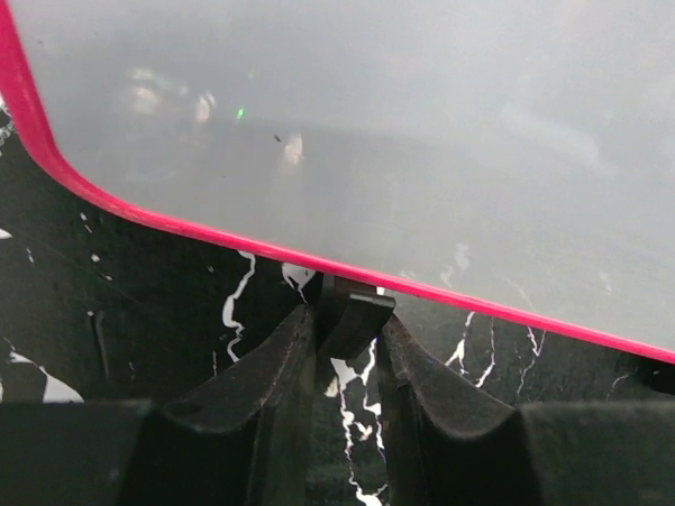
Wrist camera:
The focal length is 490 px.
Question: From this vantage point, how far off is point (x=423, y=396)? Measure in inches. Tell me briefly.
Answer: Estimated at 3.2 inches.

Question: What distance is point (x=306, y=433) from the camera at? Measure in inches. Answer in a sentence.
Answer: I'd say 5.0 inches.

Question: Is the distance from the camera to point (x=318, y=282) smaller than the distance from the camera to point (x=490, y=431)? Yes or no?
Answer: No

